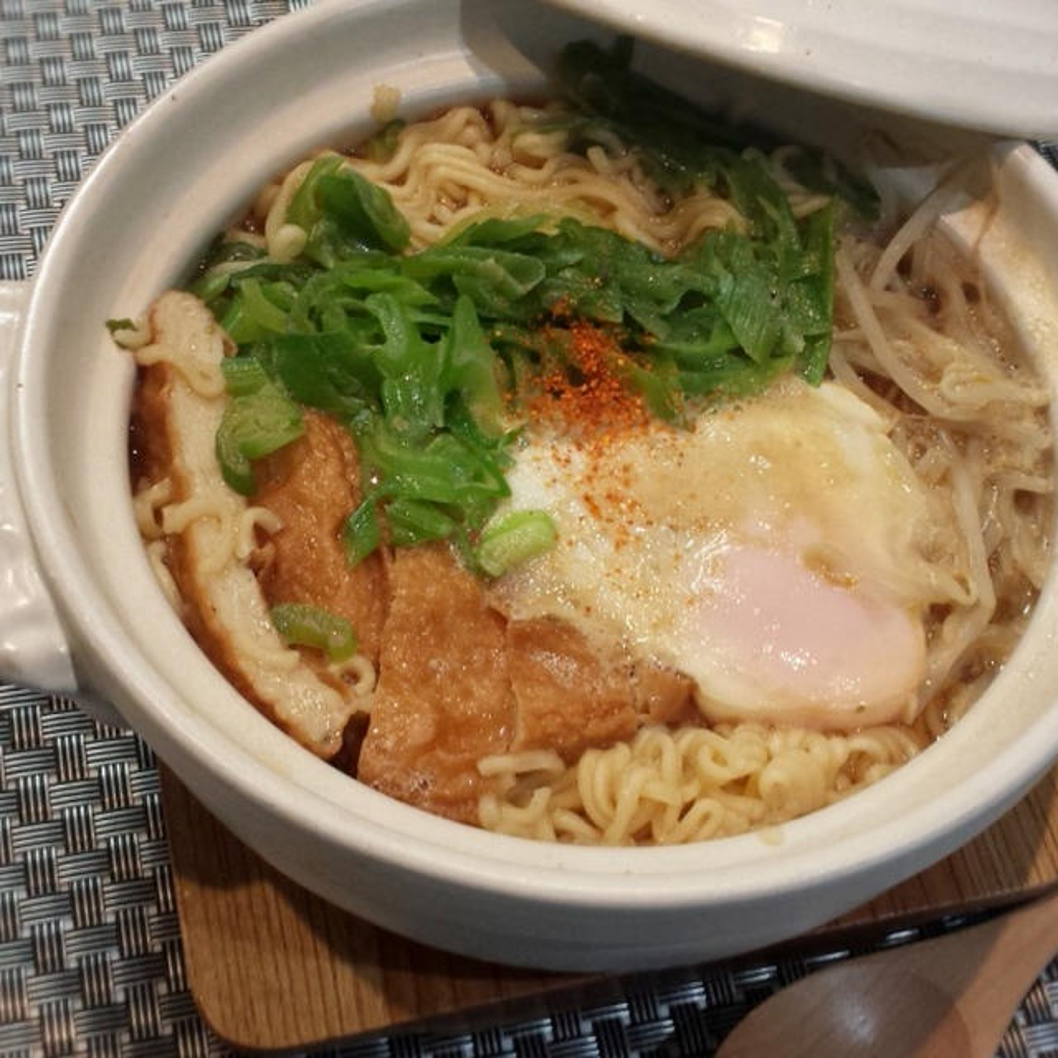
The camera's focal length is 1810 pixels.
| the fried tofu slice located at x=217, y=526 length estimate | 0.08 meters |
| the poached egg width, estimated | 0.08 meters |
